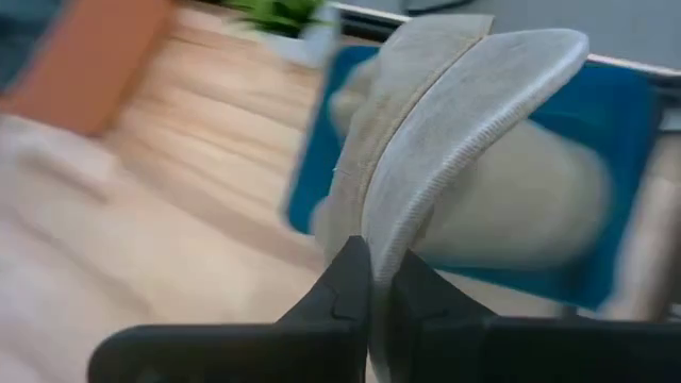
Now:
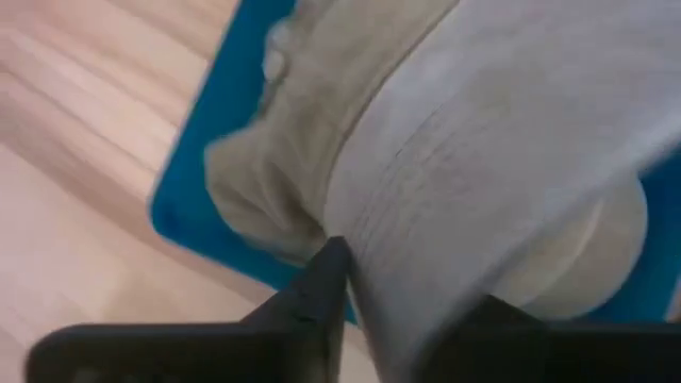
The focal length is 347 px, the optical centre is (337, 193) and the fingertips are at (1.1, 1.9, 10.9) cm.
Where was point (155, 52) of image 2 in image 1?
[268, 133]
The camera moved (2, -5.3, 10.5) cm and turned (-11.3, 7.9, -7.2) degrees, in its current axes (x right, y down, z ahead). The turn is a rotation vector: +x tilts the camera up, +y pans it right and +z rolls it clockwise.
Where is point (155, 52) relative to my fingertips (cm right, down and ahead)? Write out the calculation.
In image 1: (268, 133)
Lens distortion: small
With the camera's turn undone = (268, 133) rotated by (11.3, -7.9, 7.2) degrees = (224, 43)
Shift in x = 224 - 155 = 69 px
Pixels from centre = 224 - 337 = -113 px
Depth = (focal length * move right - pixels from centre * move ahead) / shift = (347 * 2 - (-113) * 10.5) / 69 = (694 - (-1186.5)) / 69 = 1880.5 / 69 = 27.3 cm
Right of the camera: about -14.5 cm
Down from the camera: about -11.2 cm
Offset = (right, down, depth) - fingertips = (-14.5, -11.2, 27.3) - (1.1, 1.9, 10.9) = (-15.6, -13.1, 16.4) cm
Between the fingers? no
